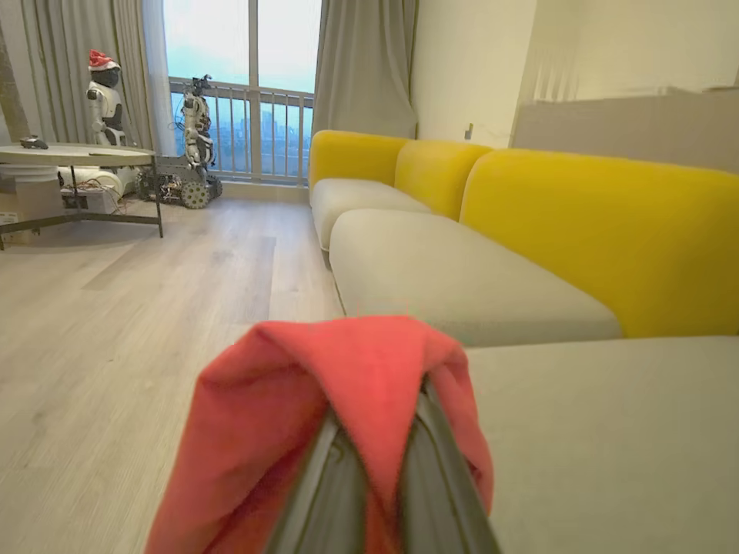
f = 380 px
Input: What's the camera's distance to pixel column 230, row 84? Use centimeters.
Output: Roughly 351.0 cm.
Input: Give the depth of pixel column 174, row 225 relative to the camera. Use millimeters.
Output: 2526 mm.
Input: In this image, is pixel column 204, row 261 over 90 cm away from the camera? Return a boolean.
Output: true
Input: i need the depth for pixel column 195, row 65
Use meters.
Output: 3.426 m or so.
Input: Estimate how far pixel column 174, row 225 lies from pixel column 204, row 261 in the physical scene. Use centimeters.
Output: Approximately 76.7 cm.
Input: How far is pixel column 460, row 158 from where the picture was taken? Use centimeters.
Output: Close to 184.7 cm.
